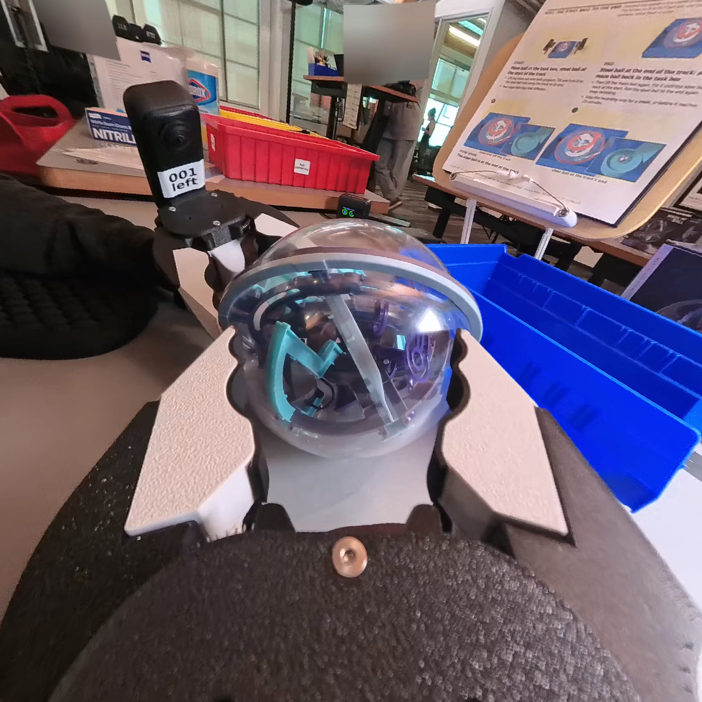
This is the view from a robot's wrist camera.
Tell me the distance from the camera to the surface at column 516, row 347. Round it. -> Approx. 25 centimetres.
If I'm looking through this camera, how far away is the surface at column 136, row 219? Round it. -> Approx. 50 centimetres.
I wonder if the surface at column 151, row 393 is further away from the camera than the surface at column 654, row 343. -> Nope.
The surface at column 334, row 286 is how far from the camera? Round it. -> Approx. 12 centimetres.
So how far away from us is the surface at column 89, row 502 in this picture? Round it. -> Approx. 6 centimetres.
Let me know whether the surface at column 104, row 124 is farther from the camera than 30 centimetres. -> Yep.
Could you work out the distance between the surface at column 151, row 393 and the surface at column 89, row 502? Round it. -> Approx. 21 centimetres.
